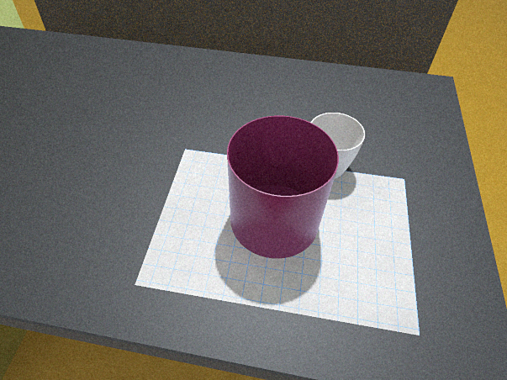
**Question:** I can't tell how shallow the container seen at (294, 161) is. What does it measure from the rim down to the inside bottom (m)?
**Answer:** 0.116

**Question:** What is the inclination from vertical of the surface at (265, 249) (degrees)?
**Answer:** 1

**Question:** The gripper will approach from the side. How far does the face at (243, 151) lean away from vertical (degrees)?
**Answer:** 1

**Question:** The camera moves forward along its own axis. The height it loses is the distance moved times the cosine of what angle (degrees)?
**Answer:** 39

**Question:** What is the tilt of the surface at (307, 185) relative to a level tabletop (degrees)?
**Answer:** 89

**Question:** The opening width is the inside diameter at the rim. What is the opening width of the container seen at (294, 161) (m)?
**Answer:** 0.110

